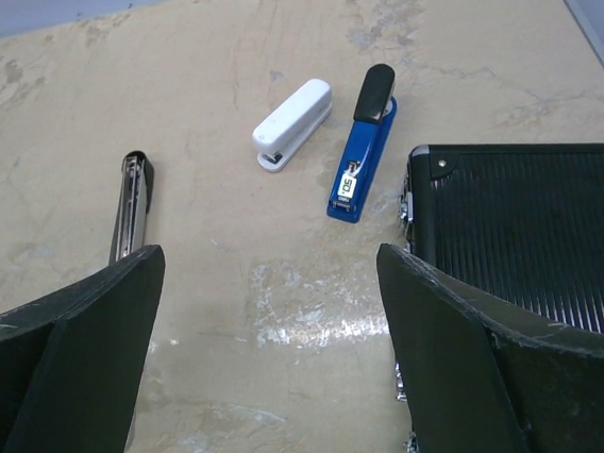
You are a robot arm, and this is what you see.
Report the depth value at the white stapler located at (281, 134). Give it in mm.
Maybe 402 mm.
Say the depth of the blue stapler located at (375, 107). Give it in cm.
The depth is 39 cm.
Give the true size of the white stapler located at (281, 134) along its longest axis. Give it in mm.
Estimated 106 mm.
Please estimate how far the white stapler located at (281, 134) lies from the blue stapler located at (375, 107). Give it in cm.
Just about 9 cm.
